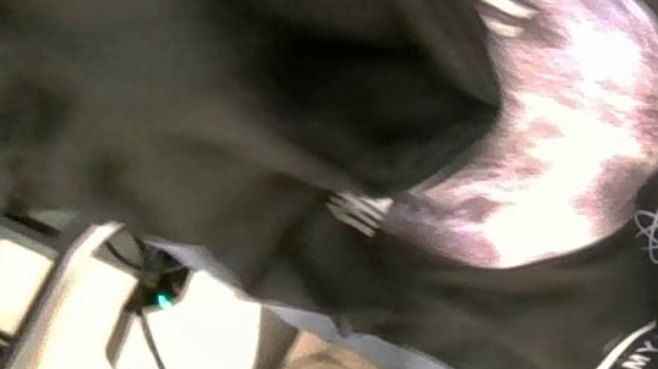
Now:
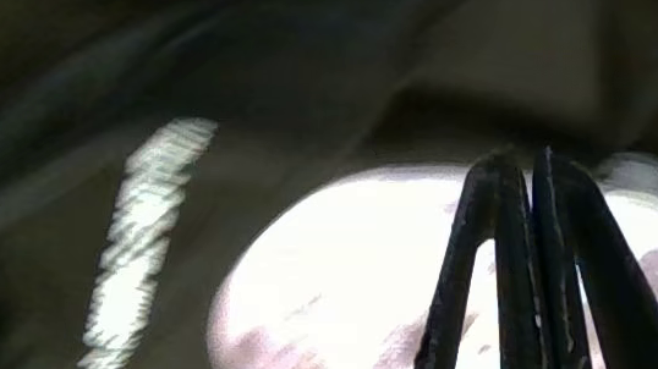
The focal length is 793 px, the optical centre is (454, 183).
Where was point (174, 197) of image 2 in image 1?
out of view
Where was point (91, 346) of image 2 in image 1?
hidden
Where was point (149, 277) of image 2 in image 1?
out of view
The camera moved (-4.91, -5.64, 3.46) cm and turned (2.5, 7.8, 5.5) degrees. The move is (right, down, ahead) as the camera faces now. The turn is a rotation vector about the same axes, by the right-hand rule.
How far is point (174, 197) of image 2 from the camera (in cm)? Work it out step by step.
Match in image 1: out of view, so can't triangulate
Depth by eye ≈ 14.6 cm
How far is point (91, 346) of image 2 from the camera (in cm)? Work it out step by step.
Match in image 1: hidden, so can't triangulate
Depth by eye ≈ 17.5 cm
